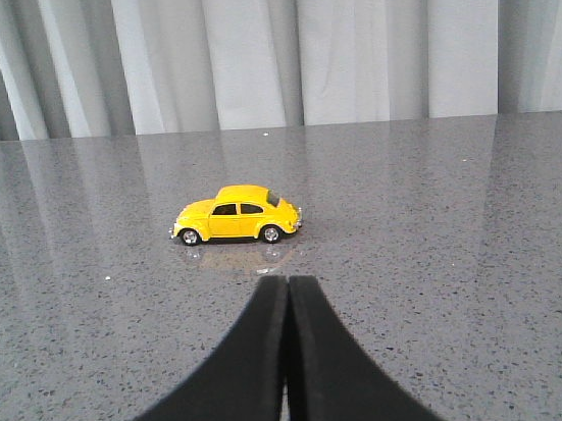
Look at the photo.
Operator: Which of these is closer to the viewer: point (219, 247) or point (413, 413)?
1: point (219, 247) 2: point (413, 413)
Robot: 2
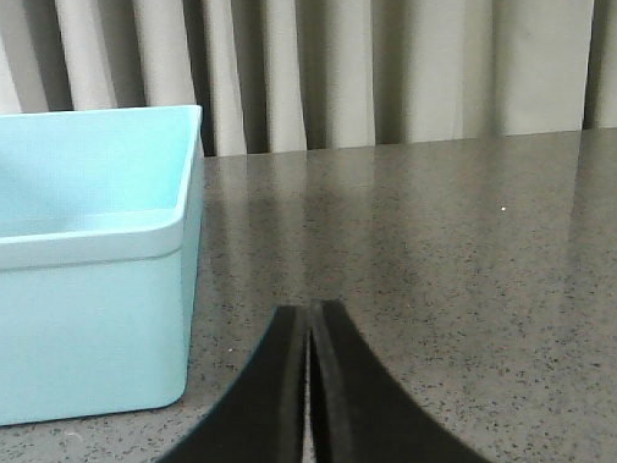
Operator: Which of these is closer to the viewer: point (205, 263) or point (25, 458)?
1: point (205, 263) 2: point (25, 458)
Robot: 2
